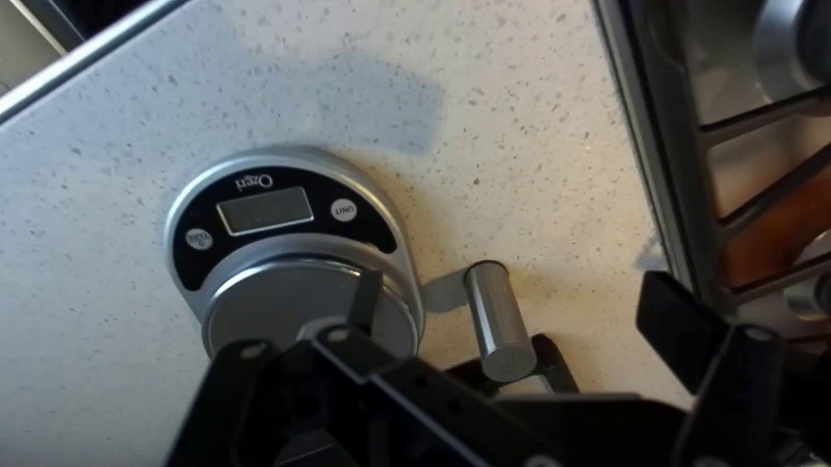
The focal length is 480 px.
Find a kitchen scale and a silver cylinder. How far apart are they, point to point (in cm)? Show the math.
Kitchen scale: pixel (284, 222), depth ≈ 28.8 cm
Silver cylinder: pixel (509, 357), depth ≈ 29.3 cm
Offset across the image ≈ 16.0 cm
Depth offset = 29.3 − 28.8 = 0.5 cm
Total distance = √(offset across the image² + depth offset²) = √(16.0² + 0.5²) = 16.0 cm
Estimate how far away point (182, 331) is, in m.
0.367
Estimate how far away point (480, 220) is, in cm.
32.4
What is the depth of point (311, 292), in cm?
29.7
